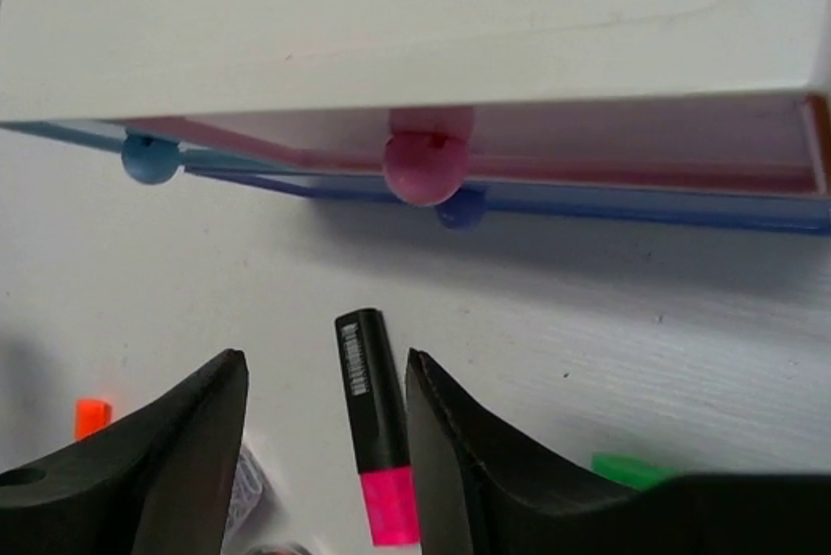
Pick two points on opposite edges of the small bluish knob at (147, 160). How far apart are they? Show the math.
True size ≈ 1.9 cm
Opposite edges: (122, 155), (180, 167)
Size in the image = √((180 − 122)² + (167 − 155)²) = 59 px
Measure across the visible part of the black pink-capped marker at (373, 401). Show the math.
True size ≈ 10.4 cm
Opposite edges: (358, 310), (398, 545)
Size in the image = √((398 − 358)² + (545 − 310)²) = 238 px
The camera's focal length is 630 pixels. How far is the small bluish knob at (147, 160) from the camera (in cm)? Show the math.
Depth = focal length × true size ÷ size in the image = 630 × 1.9 ÷ 59 = 20.3 cm
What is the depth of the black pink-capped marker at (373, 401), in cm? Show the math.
Depth = focal length × true size ÷ size in the image = 630 × 10.4 ÷ 238 = 27.5 cm
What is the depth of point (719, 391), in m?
0.206
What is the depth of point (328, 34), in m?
0.103
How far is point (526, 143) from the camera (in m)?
0.121
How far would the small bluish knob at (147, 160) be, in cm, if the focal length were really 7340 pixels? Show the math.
Depth = focal length × true size ÷ size in the image = 7340 × 1.9 ÷ 59 = 236.4 cm
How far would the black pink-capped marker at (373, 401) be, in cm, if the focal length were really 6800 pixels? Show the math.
Depth = focal length × true size ÷ size in the image = 6800 × 10.4 ÷ 238 = 297.1 cm
